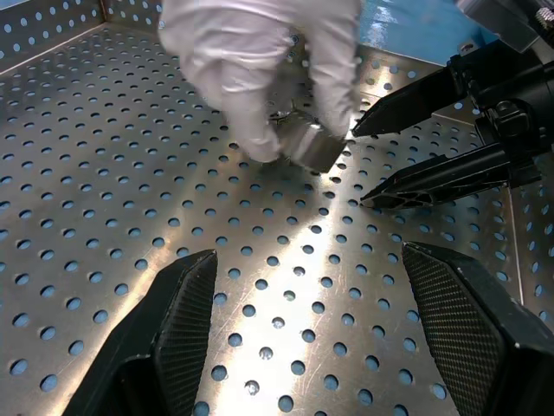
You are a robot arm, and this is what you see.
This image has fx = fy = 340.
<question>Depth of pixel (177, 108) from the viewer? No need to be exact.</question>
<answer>approximately 0.28 m</answer>
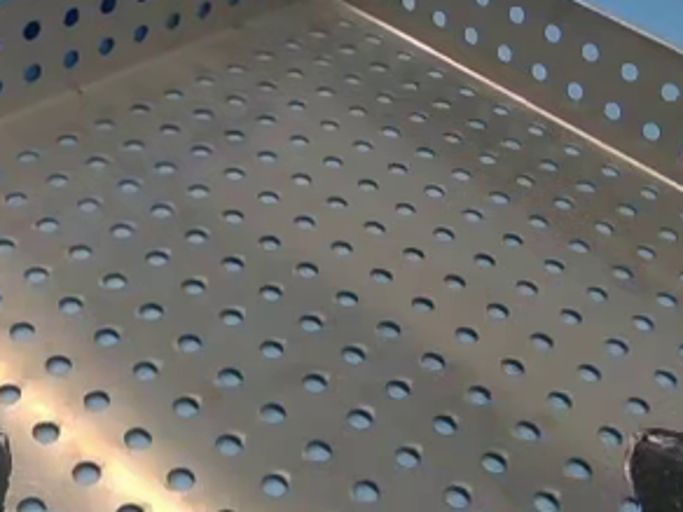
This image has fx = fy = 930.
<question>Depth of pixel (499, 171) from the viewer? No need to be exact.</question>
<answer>approximately 0.37 m</answer>
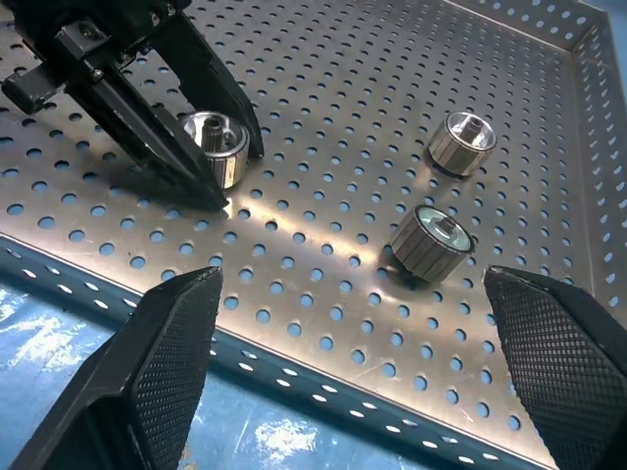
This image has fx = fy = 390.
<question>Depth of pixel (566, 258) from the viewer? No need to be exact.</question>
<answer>approximately 0.26 m</answer>
